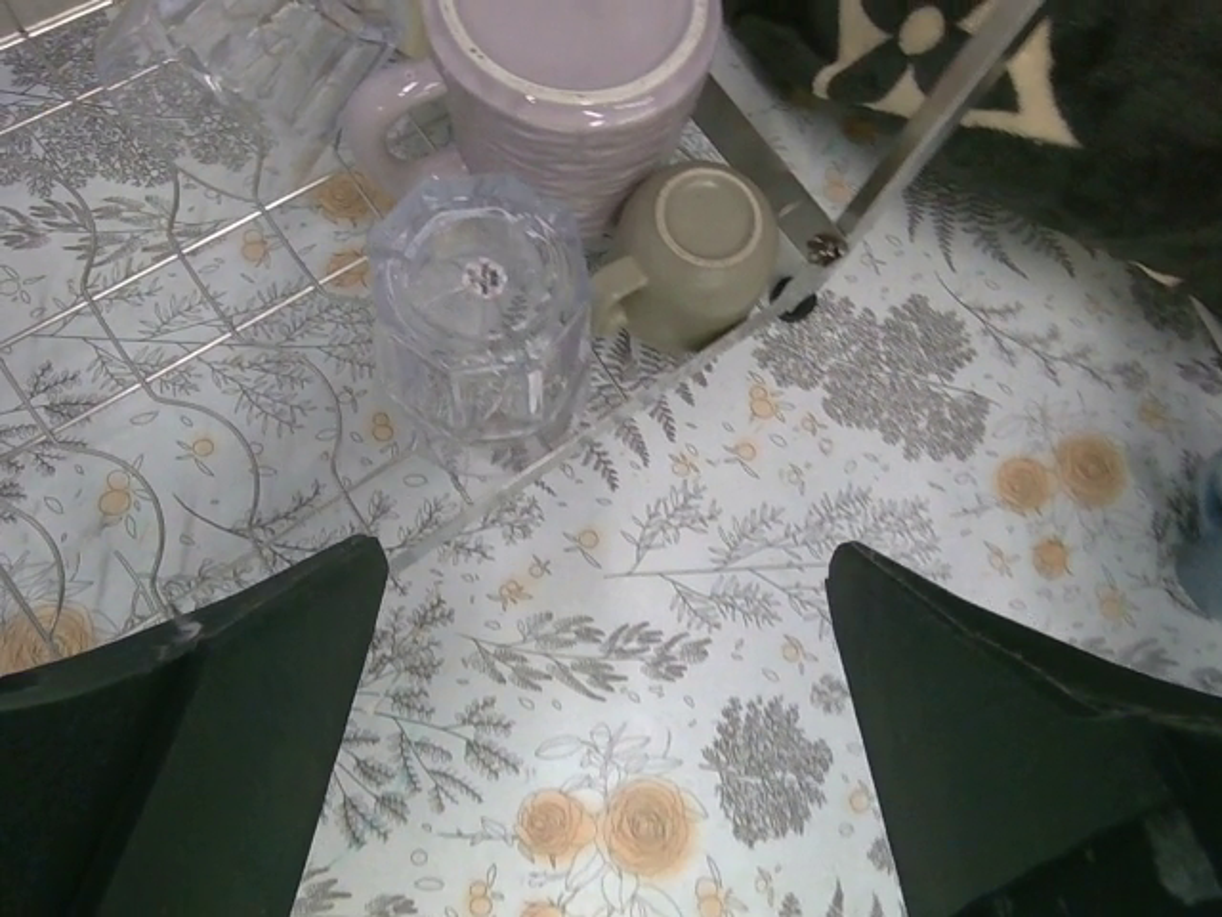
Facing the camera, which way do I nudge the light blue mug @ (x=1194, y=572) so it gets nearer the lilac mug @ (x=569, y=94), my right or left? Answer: Right
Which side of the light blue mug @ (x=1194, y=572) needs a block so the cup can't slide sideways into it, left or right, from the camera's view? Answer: Left
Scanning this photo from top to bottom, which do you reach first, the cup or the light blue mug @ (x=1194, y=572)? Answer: The cup
